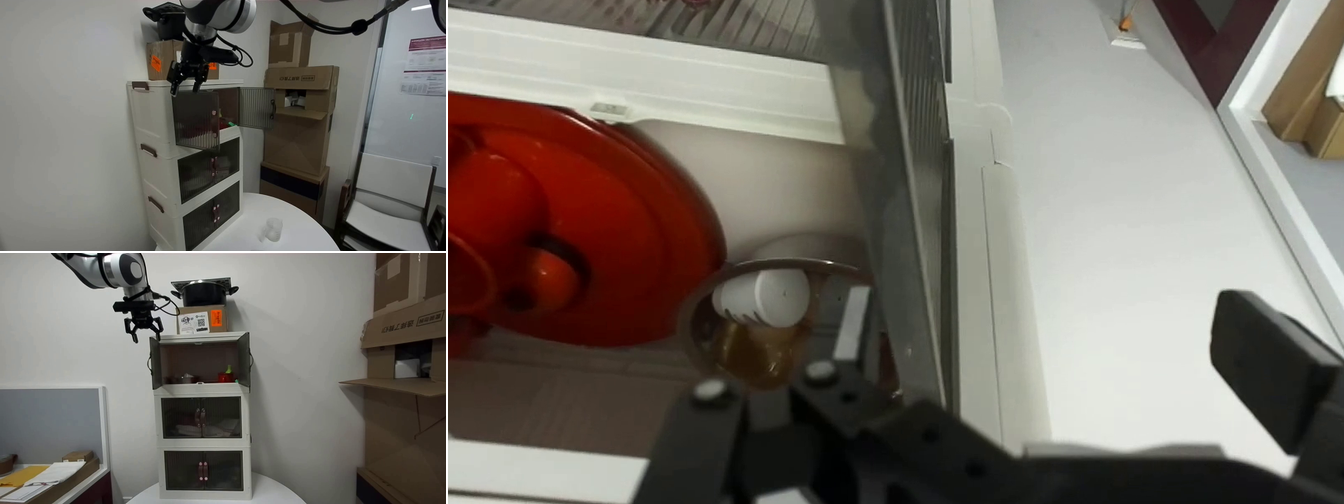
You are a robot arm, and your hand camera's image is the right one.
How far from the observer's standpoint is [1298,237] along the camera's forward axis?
857 mm

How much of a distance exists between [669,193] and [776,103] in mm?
111

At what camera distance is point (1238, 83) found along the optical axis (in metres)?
1.016

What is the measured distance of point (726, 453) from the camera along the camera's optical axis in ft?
0.311

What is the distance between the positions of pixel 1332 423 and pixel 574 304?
51.9 centimetres

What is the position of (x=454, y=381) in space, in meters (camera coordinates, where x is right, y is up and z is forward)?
(-0.357, -0.105, 0.517)

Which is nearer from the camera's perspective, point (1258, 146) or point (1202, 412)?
point (1202, 412)

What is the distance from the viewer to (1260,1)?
0.962m

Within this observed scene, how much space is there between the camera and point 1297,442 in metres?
0.124

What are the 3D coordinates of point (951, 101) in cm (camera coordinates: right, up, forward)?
(3.5, 9.4, 37.9)

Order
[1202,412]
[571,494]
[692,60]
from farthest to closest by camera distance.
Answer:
[1202,412]
[692,60]
[571,494]

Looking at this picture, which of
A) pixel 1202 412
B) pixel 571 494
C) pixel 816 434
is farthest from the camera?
pixel 1202 412

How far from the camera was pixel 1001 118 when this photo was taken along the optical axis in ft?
1.242

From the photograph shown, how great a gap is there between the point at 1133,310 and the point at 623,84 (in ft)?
2.093

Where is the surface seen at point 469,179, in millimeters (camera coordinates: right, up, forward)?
(-266, 46, 396)

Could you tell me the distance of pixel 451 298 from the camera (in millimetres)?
416

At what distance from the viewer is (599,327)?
51.9 centimetres

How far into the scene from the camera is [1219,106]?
106.5cm

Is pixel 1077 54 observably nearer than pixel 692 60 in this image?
No

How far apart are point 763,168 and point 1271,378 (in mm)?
341

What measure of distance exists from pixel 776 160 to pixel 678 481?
33.5cm

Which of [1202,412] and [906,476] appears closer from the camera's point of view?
[906,476]

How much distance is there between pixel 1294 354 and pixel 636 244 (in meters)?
0.431
